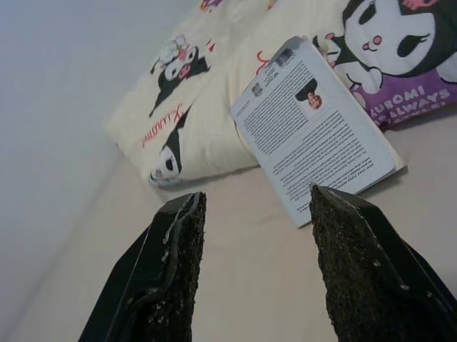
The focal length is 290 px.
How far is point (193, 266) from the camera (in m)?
0.09
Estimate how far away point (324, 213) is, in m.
0.10
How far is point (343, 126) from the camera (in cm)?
31.0
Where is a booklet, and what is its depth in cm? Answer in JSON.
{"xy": [310, 135], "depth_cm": 33.6}
